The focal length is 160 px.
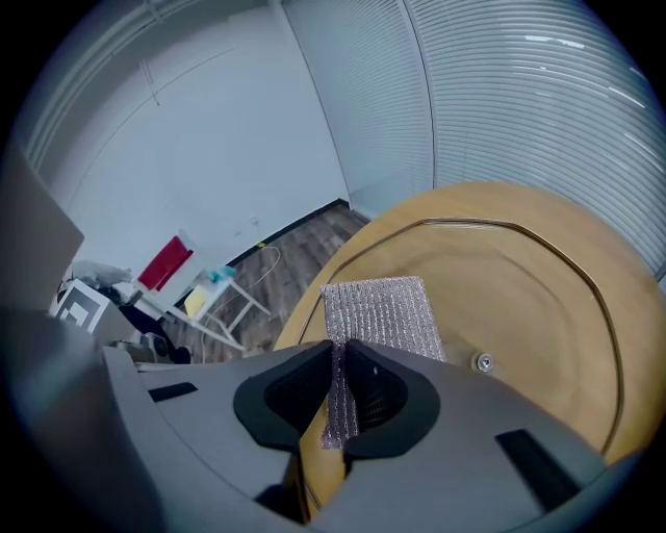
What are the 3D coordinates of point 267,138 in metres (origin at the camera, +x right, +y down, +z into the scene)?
(-0.692, -1.191, 1.164)

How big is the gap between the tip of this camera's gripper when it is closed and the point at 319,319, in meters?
0.092

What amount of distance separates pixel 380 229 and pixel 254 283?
1.492 meters

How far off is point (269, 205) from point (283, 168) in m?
0.439

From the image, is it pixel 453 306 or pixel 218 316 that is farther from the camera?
pixel 218 316

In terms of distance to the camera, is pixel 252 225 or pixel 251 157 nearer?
pixel 251 157

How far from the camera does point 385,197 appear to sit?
3.804 feet

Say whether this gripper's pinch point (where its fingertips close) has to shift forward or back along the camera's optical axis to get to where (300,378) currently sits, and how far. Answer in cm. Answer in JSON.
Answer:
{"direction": "back", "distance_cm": 3.9}

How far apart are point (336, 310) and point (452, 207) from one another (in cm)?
31.9

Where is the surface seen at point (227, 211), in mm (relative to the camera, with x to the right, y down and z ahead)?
(-1236, -579, 1435)

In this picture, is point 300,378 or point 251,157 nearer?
point 300,378

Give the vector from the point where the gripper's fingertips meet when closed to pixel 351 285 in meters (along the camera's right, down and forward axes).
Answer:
(0.015, -0.036, 0.022)

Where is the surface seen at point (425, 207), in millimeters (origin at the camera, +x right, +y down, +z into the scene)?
(175, -121, 295)

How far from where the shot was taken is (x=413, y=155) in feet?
2.333

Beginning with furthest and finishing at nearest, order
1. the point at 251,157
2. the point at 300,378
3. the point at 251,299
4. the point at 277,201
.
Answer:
the point at 277,201 > the point at 251,157 > the point at 251,299 > the point at 300,378

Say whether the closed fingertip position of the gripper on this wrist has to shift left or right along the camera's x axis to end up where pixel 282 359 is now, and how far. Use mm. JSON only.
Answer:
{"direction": "left", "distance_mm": 24}

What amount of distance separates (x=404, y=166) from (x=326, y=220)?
1.131 meters

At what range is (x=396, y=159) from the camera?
832 mm

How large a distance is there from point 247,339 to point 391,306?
129.8 cm

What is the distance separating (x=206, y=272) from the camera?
79.9 centimetres

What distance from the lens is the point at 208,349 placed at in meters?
1.050

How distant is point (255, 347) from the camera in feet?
3.183

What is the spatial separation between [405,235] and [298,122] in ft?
5.393

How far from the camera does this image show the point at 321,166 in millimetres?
1489

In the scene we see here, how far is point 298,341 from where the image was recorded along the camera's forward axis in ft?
0.588

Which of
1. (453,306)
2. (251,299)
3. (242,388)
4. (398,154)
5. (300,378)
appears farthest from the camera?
(251,299)

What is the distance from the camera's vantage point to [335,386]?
0.098 metres
